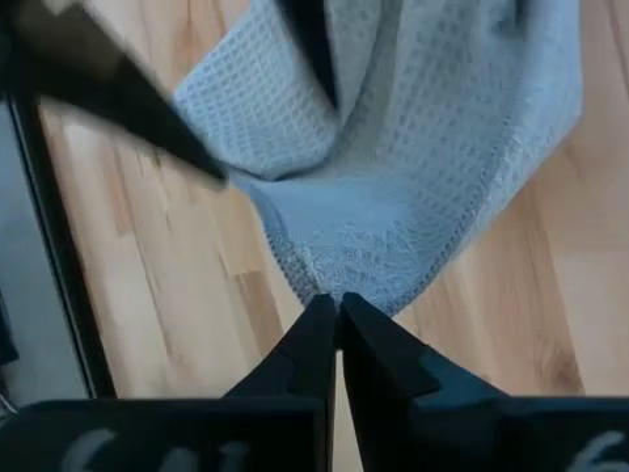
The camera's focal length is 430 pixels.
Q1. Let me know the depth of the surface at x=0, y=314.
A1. 2203 mm

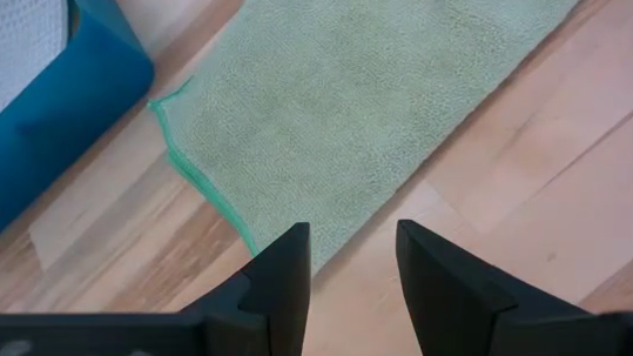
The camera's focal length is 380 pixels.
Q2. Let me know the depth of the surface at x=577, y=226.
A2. 166 mm

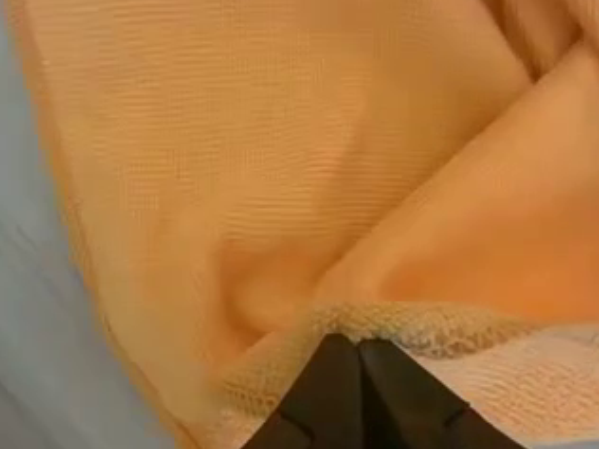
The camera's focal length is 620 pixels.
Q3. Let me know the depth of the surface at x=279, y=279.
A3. 170 mm

